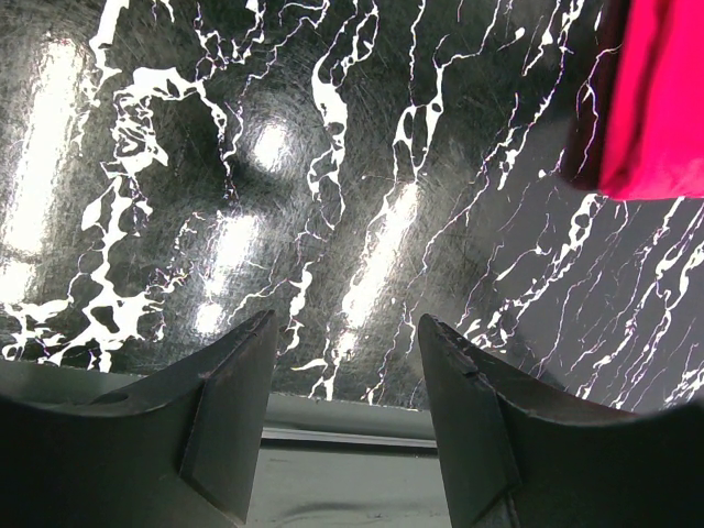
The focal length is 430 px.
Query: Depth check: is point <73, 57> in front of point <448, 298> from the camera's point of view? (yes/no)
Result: Yes
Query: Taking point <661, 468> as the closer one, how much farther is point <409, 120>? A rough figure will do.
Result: The distance from the camera to point <409, 120> minus the distance to point <661, 468> comes out to 20 cm.
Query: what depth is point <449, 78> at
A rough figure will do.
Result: The picture puts point <449, 78> at a depth of 24 cm.
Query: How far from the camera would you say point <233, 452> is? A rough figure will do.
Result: The camera sees point <233, 452> at a depth of 10 cm.
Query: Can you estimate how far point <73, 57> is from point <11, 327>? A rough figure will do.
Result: Taking depth into account, point <11, 327> and point <73, 57> are 13 cm apart.
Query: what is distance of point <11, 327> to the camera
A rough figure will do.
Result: The distance from the camera to point <11, 327> is 20 cm.
